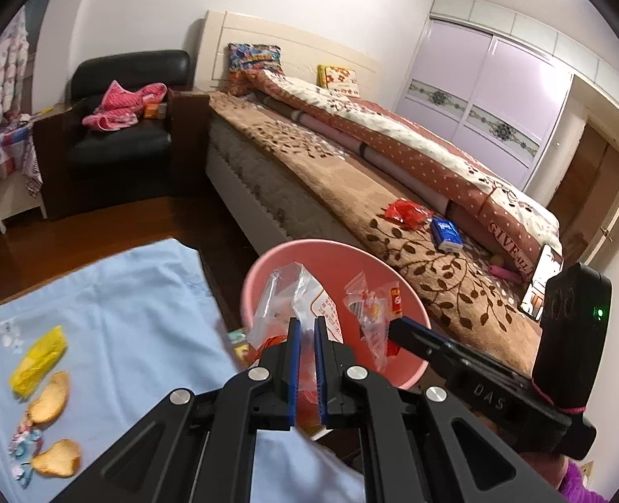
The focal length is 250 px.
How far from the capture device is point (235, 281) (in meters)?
0.915

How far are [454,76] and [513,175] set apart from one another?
3.982 feet

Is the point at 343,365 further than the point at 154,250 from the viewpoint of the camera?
No

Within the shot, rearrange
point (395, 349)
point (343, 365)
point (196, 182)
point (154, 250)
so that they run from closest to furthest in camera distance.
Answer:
1. point (343, 365)
2. point (395, 349)
3. point (154, 250)
4. point (196, 182)

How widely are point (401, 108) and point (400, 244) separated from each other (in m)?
2.854

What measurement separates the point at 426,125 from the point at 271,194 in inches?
98.07

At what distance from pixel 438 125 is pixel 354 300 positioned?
2.845 metres

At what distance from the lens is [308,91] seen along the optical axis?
958 mm

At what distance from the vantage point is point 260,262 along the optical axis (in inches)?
10.96

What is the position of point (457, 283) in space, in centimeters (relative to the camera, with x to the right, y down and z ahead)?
(26.4, 5.5, 39.8)

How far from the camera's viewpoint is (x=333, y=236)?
568 mm

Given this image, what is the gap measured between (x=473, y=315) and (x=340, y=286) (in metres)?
0.236

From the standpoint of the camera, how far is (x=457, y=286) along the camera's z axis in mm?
394

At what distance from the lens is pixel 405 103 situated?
8.178 feet

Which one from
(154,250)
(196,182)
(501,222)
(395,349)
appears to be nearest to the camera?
(395,349)

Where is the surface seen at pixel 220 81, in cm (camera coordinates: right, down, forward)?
(-59.7, -116.1, 136.4)

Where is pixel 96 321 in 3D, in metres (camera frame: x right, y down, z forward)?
(-0.227, 0.071, 0.192)

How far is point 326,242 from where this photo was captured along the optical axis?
347 mm

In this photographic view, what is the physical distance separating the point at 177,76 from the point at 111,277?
5.121 ft

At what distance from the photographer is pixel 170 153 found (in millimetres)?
1021

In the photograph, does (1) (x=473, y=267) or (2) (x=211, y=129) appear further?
(2) (x=211, y=129)

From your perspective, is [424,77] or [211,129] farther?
[424,77]

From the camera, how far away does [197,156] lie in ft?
3.689
